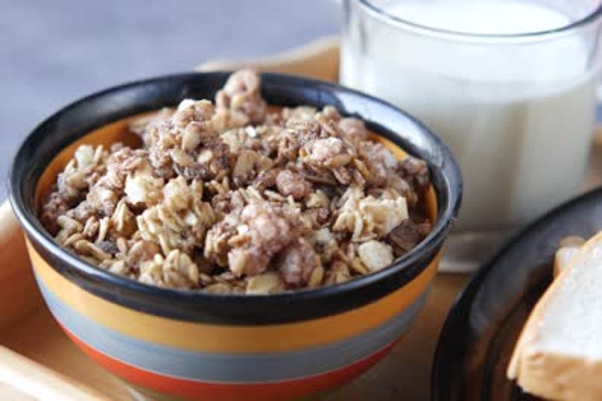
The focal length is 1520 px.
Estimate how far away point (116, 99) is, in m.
0.50
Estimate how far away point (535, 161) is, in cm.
52.9
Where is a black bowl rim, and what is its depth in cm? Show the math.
Location: (275, 299)
Endpoints: (17, 217), (461, 196)
Span in pixels = sqrt((461 - 17)^2 + (217 - 196)^2) = 444 px
Real span: about 12.4 cm
Distance from the camera = focal length * real span / span in pixels = 1520 * 12.4 / 444 = 42.5 cm
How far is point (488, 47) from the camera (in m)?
0.50
